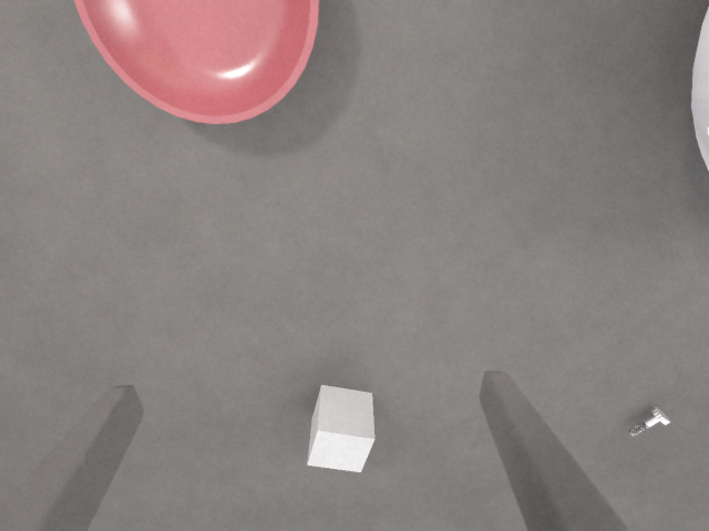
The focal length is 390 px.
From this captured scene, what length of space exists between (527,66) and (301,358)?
20.2 centimetres

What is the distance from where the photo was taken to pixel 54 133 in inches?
7.11

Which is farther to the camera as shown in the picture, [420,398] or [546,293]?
[420,398]

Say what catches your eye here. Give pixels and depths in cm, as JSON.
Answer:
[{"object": "bolt", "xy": [650, 420], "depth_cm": 27.8}, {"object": "block", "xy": [341, 429], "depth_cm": 24.0}]

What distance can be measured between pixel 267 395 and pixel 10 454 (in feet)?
0.715

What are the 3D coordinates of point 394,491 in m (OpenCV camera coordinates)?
(0.035, 0.195, 0.335)

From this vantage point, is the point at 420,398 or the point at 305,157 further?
the point at 420,398

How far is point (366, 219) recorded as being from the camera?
0.204 metres

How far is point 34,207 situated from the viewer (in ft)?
0.654

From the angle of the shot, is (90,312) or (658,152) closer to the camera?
(658,152)

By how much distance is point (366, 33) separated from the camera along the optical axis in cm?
16.1

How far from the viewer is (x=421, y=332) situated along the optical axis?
24.4 cm

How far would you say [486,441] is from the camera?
300mm

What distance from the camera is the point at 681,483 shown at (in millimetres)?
331

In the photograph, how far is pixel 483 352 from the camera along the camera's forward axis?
9.94 inches

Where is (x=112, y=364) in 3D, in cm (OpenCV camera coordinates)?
(-15.9, 6.5, 25.6)

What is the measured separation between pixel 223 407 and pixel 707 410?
351 millimetres

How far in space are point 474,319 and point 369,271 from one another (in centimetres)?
7.4
